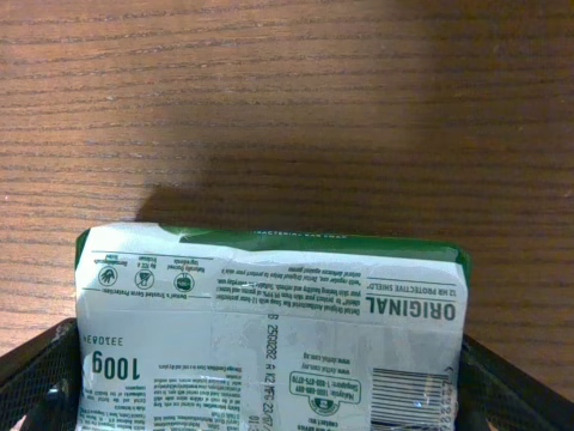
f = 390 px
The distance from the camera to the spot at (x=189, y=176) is 11.3 centimeters.
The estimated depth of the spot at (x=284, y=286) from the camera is 8.6 centimeters.
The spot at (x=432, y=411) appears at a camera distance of 8.3 centimeters.
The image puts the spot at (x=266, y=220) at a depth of 11.2 centimeters.
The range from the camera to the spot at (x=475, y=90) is 11.0 centimeters.
